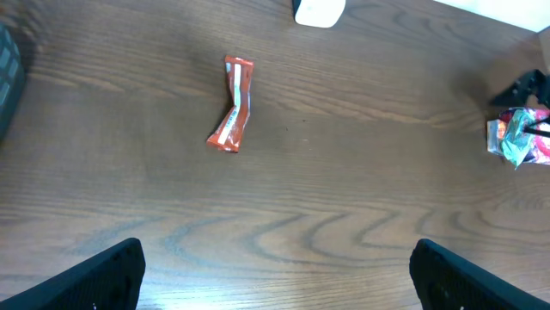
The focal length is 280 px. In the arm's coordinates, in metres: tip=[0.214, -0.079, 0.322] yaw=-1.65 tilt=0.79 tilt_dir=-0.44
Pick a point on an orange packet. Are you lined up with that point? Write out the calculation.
Orange packet: pixel (226, 138)
Going straight down, the gripper lands at: (195, 237)
Offset right in the image ≈ 0.031 m
Offset up in the image ≈ 0.147 m
Image right, in the arm's axes = (cos(yaw), sin(yaw)) = (cos(-1.65), sin(-1.65)) = (-0.079, -0.997)
Image up, in the arm's axes = (-sin(yaw), cos(yaw)) = (0.997, -0.079)
Move = offset right · image right + offset up · image up = 0.031 · (-0.079, -0.997) + 0.147 · (0.997, -0.079) = (0.144, -0.043) m
Goal = tip + move = (0.214, -0.079) + (0.144, -0.043) = (0.358, -0.122) m
Length of the move = √(0.144² + (-0.043)²) = 0.150 m
Lined up (within 0.02 m)? 0.150 ≥ 0.02, so no
